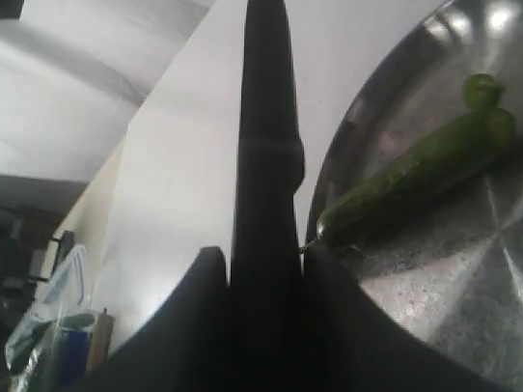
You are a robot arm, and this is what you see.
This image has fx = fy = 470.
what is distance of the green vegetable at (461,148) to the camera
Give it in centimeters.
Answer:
Approximately 23.3 cm.
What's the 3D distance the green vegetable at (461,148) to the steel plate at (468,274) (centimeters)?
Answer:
Approximately 6.1 cm.
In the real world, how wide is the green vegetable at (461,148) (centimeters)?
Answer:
Approximately 2.9 cm.
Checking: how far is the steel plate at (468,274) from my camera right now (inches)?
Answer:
Approximately 9.1 in.
